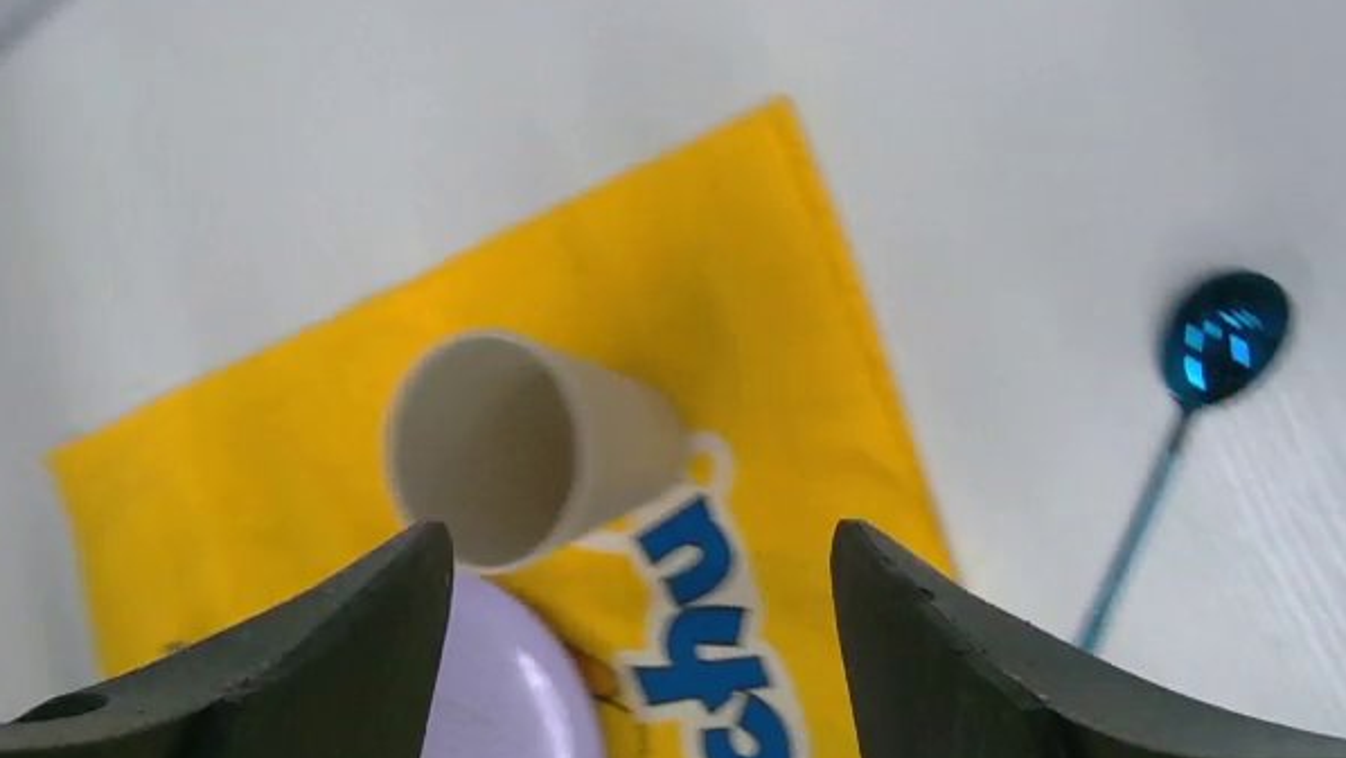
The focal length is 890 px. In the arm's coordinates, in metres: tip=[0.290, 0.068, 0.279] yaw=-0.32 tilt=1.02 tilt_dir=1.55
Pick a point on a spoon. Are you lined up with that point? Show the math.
Spoon: pixel (1225, 332)
Where the gripper would land, going straight down: (899, 506)
Offset right in the picture ~ 0.120 m
Offset up in the picture ~ 0.065 m
Picture right, in the arm's axes = (cos(yaw), sin(yaw)) = (cos(-0.32), sin(-0.32)) = (0.949, -0.315)
Picture up, in the arm's axes = (-sin(yaw), cos(yaw)) = (0.315, 0.949)
Move = offset right * picture right + offset up * picture up = 0.120 * (0.949, -0.315) + 0.065 * (0.315, 0.949) = (0.134, 0.024) m
Goal = tip + move = (0.290, 0.068) + (0.134, 0.024) = (0.424, 0.092) m
Distance to move = sqrt(0.134**2 + 0.024**2) = 0.136 m
Lined up (within 0.02 m)? 0.136 >= 0.02, so no
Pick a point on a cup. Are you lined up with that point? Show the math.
Cup: pixel (521, 445)
Where the gripper would land, going straight down: (899, 506)
Offset right in the picture ~ -0.156 m
Offset up in the picture ~ 0.026 m
Picture right, in the arm's axes = (cos(yaw), sin(yaw)) = (cos(-0.32), sin(-0.32)) = (0.949, -0.315)
Picture up, in the arm's axes = (-sin(yaw), cos(yaw)) = (0.315, 0.949)
Move = offset right * picture right + offset up * picture up = -0.156 * (0.949, -0.315) + 0.026 * (0.315, 0.949) = (-0.140, 0.074) m
Goal = tip + move = (0.290, 0.068) + (-0.140, 0.074) = (0.150, 0.142) m
Distance to move = sqrt((-0.140)**2 + 0.074**2) = 0.158 m
Lined up (within 0.02 m)? 0.158 >= 0.02, so no
